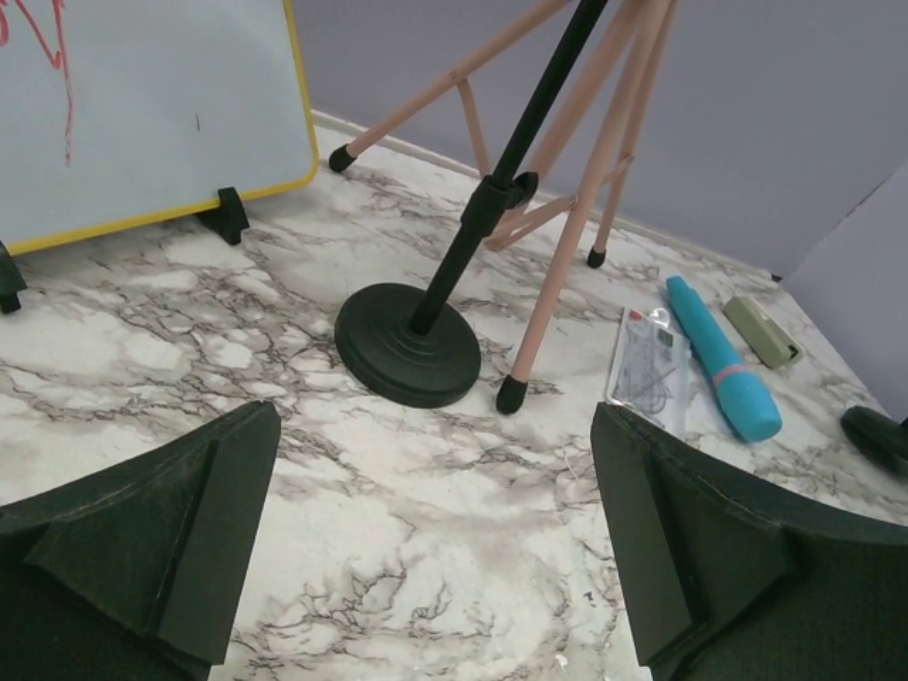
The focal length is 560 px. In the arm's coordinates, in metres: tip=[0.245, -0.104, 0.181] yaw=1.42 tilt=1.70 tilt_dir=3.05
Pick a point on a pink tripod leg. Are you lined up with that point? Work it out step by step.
Pink tripod leg: at (512, 393)
Spot straight below the gripper: (291, 640)
Offset right in the image ≈ 0.117 m
Offset up in the image ≈ 0.181 m
Image right, in the arm's axes = (cos(yaw), sin(yaw)) = (cos(1.42), sin(1.42)) = (0.150, 0.989)
Image up, in the arm's axes = (-sin(yaw), cos(yaw)) = (-0.989, 0.150)
Move = offset right × image right + offset up × image up = 0.117 × (0.150, 0.989) + 0.181 × (-0.989, 0.150) = (-0.161, 0.143) m
Target = tip + move = (0.245, -0.104) + (-0.161, 0.143) = (0.084, 0.039) m
Length of the move = √((-0.161)² + 0.143²) = 0.215 m
Lined up (within 0.02 m)? 0.215 ≥ 0.02, so no
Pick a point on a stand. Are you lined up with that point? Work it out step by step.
Stand: at (641, 21)
Spot straight below the gripper: (291, 640)
Offset right in the image ≈ 0.102 m
Offset up in the image ≈ 0.311 m
Image right, in the arm's axes = (cos(yaw), sin(yaw)) = (cos(1.42), sin(1.42)) = (0.150, 0.989)
Image up, in the arm's axes = (-sin(yaw), cos(yaw)) = (-0.989, 0.150)
Move = offset right × image right + offset up × image up = 0.102 × (0.150, 0.989) + 0.311 × (-0.989, 0.150) = (-0.292, 0.148) m
Target = tip + move = (0.245, -0.104) + (-0.292, 0.148) = (-0.047, 0.044) m
Length of the move = √((-0.292)² + 0.148²) = 0.327 m
Lined up (within 0.02 m)? 0.327 ≥ 0.02, so no
